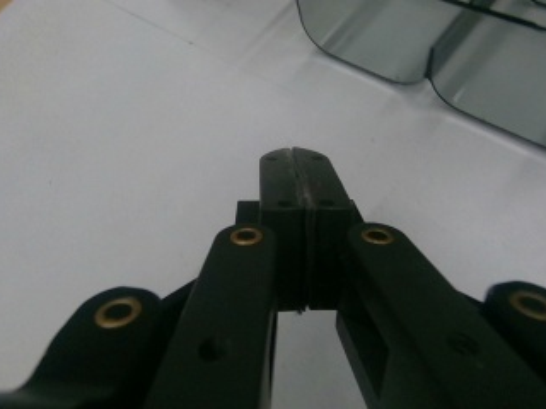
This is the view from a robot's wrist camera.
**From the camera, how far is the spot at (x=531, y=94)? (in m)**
0.135 metres

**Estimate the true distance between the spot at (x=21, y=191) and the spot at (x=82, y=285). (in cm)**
6.5 centimetres

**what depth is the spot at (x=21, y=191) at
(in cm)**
17.6 centimetres

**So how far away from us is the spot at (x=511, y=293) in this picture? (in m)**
0.063 metres

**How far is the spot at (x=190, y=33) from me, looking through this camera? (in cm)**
19.4 centimetres

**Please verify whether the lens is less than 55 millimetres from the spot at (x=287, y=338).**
no

